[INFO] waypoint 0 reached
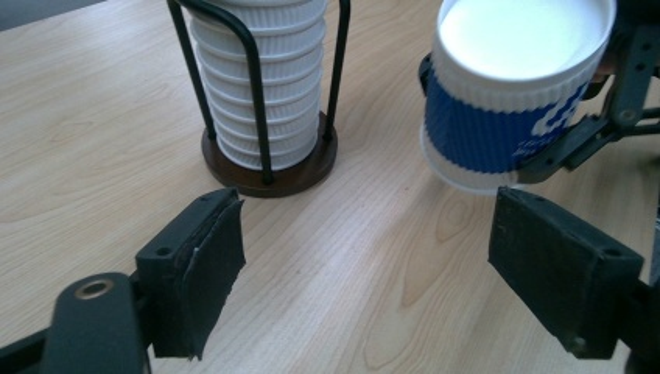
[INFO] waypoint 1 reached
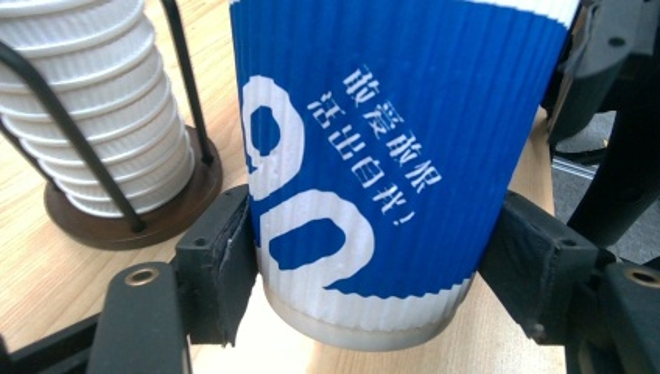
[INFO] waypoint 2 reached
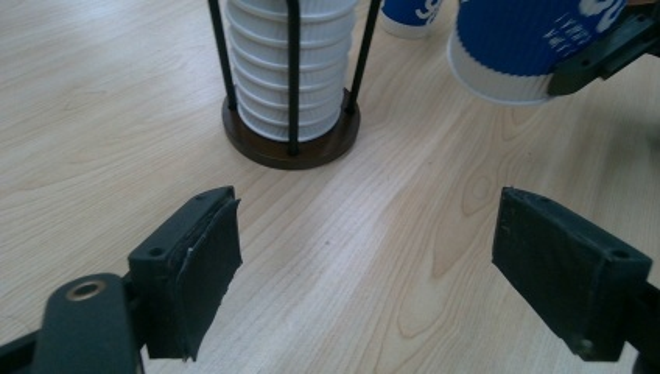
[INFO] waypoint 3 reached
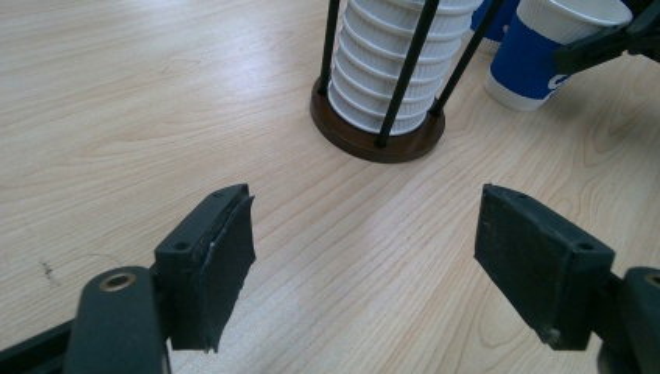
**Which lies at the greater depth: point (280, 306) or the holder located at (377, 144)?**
holder located at (377, 144)

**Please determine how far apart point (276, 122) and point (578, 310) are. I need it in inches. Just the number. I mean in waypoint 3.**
8.4

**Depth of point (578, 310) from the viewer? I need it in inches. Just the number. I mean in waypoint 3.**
2.7

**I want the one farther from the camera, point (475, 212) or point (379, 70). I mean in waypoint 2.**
point (379, 70)

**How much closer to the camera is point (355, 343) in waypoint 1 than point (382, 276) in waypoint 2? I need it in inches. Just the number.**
5.0

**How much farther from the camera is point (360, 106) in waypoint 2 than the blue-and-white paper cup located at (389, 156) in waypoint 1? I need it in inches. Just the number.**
9.4

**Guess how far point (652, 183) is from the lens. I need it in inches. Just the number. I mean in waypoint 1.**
13.6

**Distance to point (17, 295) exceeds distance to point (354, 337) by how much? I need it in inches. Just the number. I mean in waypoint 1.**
4.2

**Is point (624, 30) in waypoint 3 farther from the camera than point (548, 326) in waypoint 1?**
yes

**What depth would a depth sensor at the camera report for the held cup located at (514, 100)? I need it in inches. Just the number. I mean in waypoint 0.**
5.1

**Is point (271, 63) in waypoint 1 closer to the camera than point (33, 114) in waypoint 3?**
yes

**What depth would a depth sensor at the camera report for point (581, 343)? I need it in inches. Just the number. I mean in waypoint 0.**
2.7

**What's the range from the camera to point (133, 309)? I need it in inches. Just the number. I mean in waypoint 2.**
2.5

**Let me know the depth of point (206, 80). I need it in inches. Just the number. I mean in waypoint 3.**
10.4

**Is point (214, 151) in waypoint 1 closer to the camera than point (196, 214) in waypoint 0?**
no

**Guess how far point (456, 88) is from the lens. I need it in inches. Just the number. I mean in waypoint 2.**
13.0

